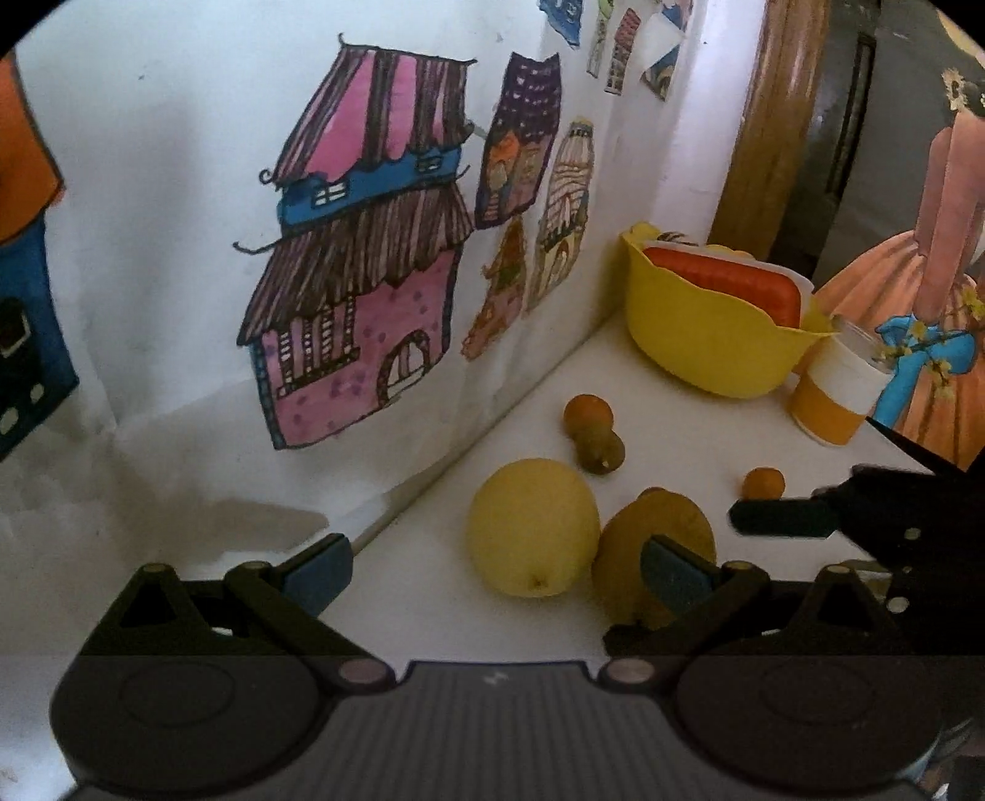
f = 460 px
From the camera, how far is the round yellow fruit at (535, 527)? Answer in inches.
6.6 in

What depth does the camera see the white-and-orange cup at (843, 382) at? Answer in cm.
31.5 cm

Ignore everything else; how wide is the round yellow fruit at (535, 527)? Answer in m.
0.053 m

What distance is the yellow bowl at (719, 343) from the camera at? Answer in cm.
31.1 cm

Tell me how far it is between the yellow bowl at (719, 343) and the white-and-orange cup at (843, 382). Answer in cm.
13.8 cm

